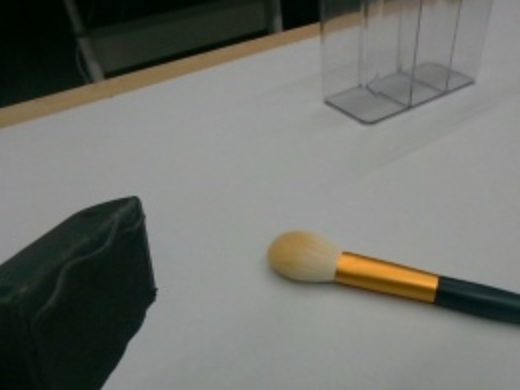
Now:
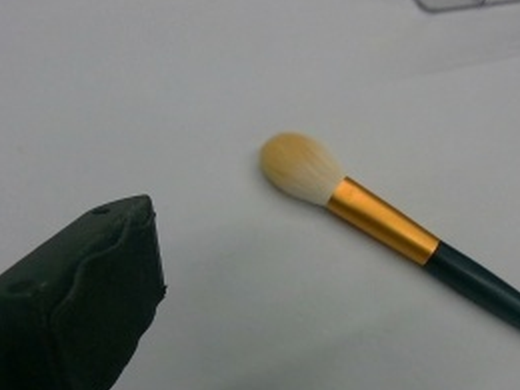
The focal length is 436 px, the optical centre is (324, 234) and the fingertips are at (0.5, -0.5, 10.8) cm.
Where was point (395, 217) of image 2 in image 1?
[395, 270]
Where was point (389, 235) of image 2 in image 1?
[394, 286]
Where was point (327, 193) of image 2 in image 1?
[331, 268]
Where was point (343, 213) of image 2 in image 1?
[349, 280]
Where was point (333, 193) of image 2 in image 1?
[336, 266]
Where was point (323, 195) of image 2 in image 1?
[328, 270]
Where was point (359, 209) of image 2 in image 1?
[362, 273]
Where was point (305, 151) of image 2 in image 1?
[302, 240]
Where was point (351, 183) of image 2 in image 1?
[349, 255]
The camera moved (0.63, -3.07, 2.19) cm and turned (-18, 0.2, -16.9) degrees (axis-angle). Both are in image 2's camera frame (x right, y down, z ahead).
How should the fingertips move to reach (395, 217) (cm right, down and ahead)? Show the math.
In image 1: (395, 270)
Lens distortion: small
With the camera's turn undone = (395, 270) rotated by (18, -0.2, 16.9) degrees = (401, 153)
Disparity in y = 153 − 217 = -64 px
Pixels from centre = 153 − 234 = -81 px
Depth = (focal length × move down − pixels from centre × move ahead) ÷ disparity = (436 × (-3.07) − (-81) × 2.19) ÷ (-64) = (-1338.52 − (-177.39)) ÷ (-64) = -1161.13 ÷ (-64) = 18.1 cm
Right of the camera = (x − centre x) × depth ÷ focal length = (395 − 324) × 18.1 ÷ 436 = 2.9 cm
Down from the camera = (y − centre y) × depth ÷ focal length = (217 − 234) × 18.1 ÷ 436 = -0.7 cm
Offset = (right, down, depth) − fingertips = (2.9, -0.7, 18.1) − (0.5, -0.5, 10.8) = (2.4, -0.2, 7.3) cm
If I closed now, would that point be between the fingertips? no
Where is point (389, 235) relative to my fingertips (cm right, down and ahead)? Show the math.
In image 1: (394, 286)
Lens distortion: small
With the camera's turn undone = (394, 286) rotated by (18, -0.2, 16.9) degrees = (395, 168)
Disparity in y = 168 − 235 = -67 px
Pixels from centre = 168 − 234 = -66 px
Depth = (focal length × move down − pixels from centre × move ahead) ÷ disparity = (436 × (-3.07) − (-66) × 2.19) ÷ (-67) = (-1338.52 − (-144.54)) ÷ (-67) = -1193.98 ÷ (-67) = 17.8 cm
Right of the camera = (x − centre x) × depth ÷ focal length = (389 − 324) × 17.8 ÷ 436 = 2.7 cm
Down from the camera = (y − centre y) × depth ÷ focal length = (235 − 234) × 17.8 ÷ 436 = 0.0 cm
Offset = (right, down, depth) − fingertips = (2.7, 0.0, 17.8) − (0.5, -0.5, 10.8) = (2.2, 0.5, 7.0) cm
If I closed now, would that point be between the fingertips? no
